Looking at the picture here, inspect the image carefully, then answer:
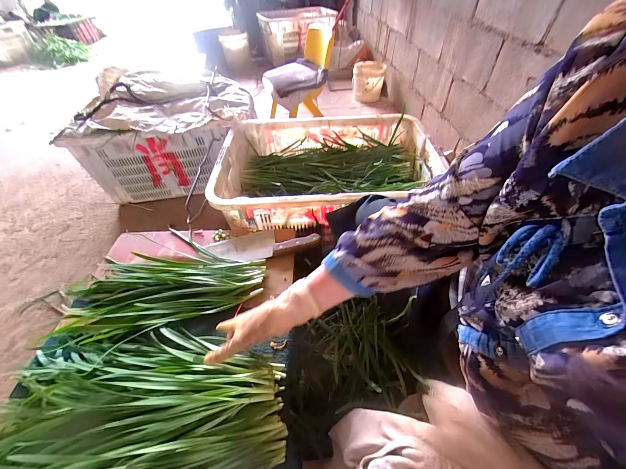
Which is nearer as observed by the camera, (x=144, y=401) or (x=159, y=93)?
(x=144, y=401)

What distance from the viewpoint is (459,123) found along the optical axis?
1.377m

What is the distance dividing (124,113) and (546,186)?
132.6 centimetres

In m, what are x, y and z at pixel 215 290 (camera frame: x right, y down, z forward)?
(-0.209, 0.120, 0.571)

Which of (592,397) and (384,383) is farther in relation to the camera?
(384,383)

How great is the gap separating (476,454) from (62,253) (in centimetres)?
158.2

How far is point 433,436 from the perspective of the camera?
1.157 ft

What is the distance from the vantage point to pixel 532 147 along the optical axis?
0.215m

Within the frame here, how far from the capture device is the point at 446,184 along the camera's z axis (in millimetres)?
294

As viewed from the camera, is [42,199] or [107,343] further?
[42,199]

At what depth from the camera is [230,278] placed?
58.7 centimetres

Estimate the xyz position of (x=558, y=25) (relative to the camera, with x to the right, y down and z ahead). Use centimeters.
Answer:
(77.6, -66.4, 83.8)

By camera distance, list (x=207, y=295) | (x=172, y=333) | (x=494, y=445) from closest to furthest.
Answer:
1. (x=494, y=445)
2. (x=172, y=333)
3. (x=207, y=295)

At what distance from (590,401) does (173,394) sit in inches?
18.00

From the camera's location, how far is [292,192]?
0.952 m

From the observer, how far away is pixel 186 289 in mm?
572

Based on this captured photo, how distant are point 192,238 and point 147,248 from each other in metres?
0.111

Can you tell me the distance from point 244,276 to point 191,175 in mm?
885

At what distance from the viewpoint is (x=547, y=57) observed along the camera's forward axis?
892 millimetres

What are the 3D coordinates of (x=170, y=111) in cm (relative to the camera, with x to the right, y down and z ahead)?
(-60.2, -52.0, 112.3)

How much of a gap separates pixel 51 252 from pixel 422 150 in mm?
1631

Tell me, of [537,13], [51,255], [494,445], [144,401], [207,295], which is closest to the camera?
[494,445]

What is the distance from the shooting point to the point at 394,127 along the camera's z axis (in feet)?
3.500
